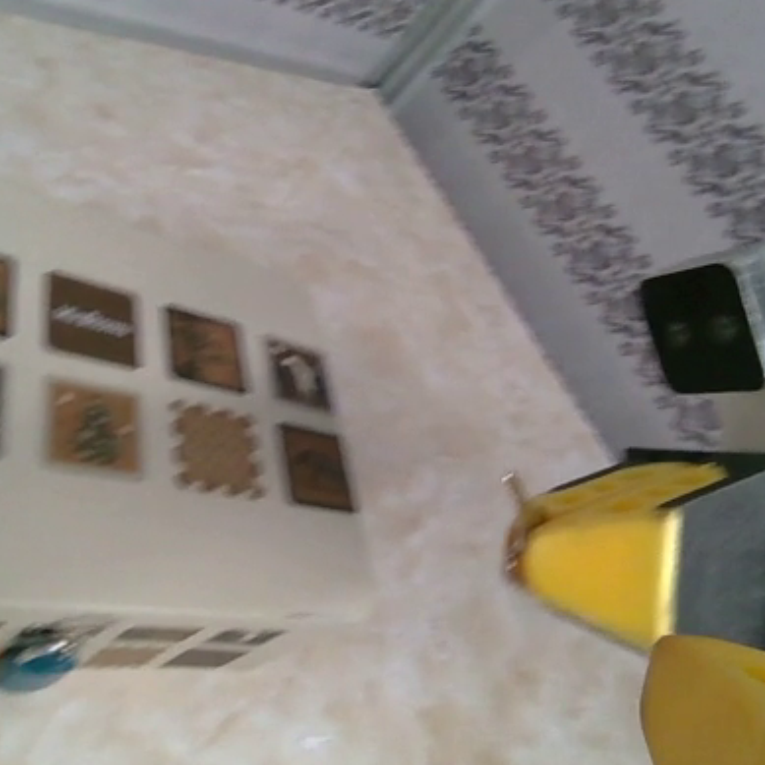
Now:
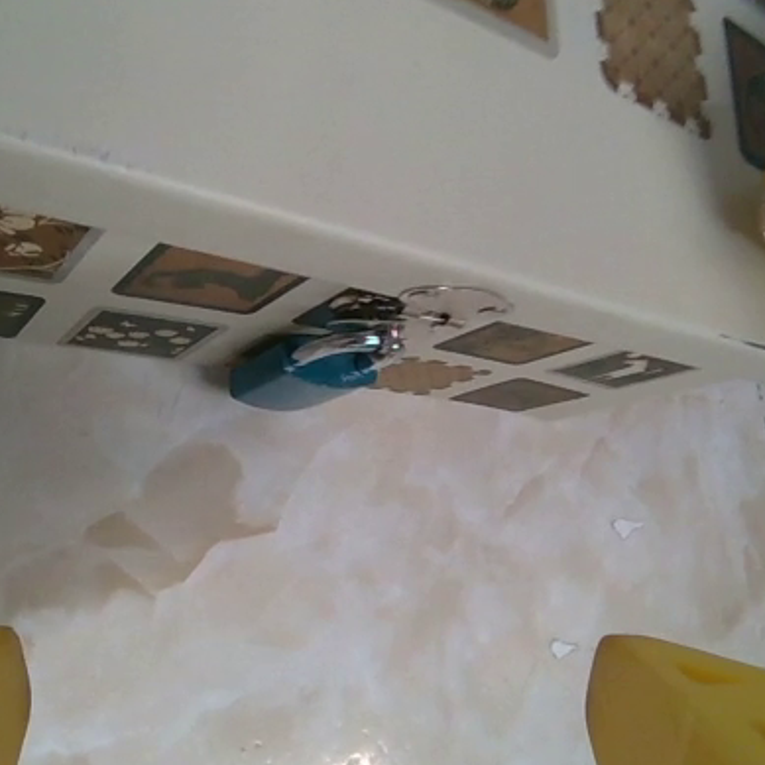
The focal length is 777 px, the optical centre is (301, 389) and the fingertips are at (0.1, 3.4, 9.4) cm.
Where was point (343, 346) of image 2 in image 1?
[41, 652]
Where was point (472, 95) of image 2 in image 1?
[84, 515]
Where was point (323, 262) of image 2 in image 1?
[1, 616]
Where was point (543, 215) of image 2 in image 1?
[134, 570]
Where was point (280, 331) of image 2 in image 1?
[8, 646]
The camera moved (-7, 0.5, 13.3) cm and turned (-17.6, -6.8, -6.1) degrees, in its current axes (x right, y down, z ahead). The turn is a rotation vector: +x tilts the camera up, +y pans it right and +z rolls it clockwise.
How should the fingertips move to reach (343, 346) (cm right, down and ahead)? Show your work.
In image 1: (41, 652)
Lens distortion: small
Without the rotation = (41, 652) rotated by (17.6, 6.8, 6.1) degrees = (138, 378)
Shift in x = 138 - 343 = -205 px
Pixels from centre = 138 - 301 = -163 px
Depth = (focal length * move right - pixels from centre * move ahead) / shift = (777 * (-7) - (-163) * 13.3) / (-205) = (-5439 - (-2167.9)) / (-205) = -3271.1 / (-205) = 16.0 cm
Right of the camera = (x - centre x) * depth / focal length = (343 - 301) * 16.0 / 777 = 0.9 cm
Down from the camera = (y - centre y) * depth / focal length = (346 - 389) * 16.0 / 777 = -0.9 cm
Offset = (right, down, depth) - fingertips = (0.9, -0.9, 16.0) - (0.1, 3.4, 9.4) = (0.8, -4.3, 6.6) cm
Would closing now pinch that exact spot? no
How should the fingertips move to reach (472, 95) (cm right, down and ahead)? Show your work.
In image 1: (84, 515)
Lens distortion: small
Without the rotation = (84, 515) rotated by (17.6, 6.8, 6.1) degrees = (182, 256)
Shift in x = 182 - 472 = -290 px
Pixels from centre = 182 - 301 = -119 px
Depth = (focal length * move right - pixels from centre * move ahead) / shift = (777 * (-7) - (-119) * 13.3) / (-290) = (-5439 - (-1582.7)) / (-290) = -3856.3 / (-290) = 13.3 cm
Right of the camera = (x - centre x) * depth / focal length = (472 - 301) * 13.3 / 777 = 2.9 cm
Down from the camera = (y - centre y) * depth / focal length = (95 - 389) * 13.3 / 777 = -5.0 cm
Offset = (right, down, depth) - fingertips = (2.9, -5.0, 13.3) - (0.1, 3.4, 9.4) = (2.8, -8.4, 3.9) cm
Would closing now pinch that exact spot? no
